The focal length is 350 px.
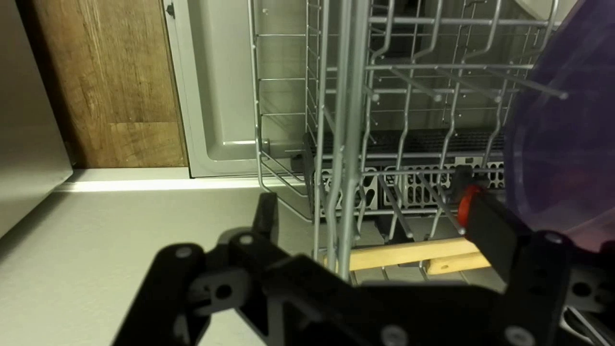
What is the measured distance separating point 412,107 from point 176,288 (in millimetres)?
633

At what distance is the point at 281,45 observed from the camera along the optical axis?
1.925 ft

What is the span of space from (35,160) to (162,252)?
704 mm

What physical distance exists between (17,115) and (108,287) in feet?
1.147

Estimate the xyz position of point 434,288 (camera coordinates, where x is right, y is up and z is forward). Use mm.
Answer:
(34, -31, 97)

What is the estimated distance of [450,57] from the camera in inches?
24.83

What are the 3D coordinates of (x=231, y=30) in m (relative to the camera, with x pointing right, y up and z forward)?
(-0.127, 0.233, 0.570)

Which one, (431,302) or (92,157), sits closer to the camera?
(431,302)

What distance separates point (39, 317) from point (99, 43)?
529 mm

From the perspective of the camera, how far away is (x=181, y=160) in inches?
33.66

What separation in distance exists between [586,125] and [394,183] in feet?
0.911

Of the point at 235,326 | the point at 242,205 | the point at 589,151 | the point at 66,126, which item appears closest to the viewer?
the point at 589,151

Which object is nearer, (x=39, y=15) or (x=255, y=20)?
(x=255, y=20)

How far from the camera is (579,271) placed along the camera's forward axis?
0.364 feet

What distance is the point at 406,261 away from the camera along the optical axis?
0.347 metres

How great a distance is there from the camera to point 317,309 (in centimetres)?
8.0

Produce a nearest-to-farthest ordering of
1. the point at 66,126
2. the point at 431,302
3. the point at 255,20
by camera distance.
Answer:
1. the point at 431,302
2. the point at 255,20
3. the point at 66,126

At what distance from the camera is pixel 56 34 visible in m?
0.705

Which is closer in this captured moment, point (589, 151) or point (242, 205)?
point (589, 151)

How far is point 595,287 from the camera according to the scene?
11.2 centimetres

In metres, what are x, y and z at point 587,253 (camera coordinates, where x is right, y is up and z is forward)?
(0.093, -0.027, 0.119)

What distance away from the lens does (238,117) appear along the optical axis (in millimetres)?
638

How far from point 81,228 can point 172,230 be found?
0.167m
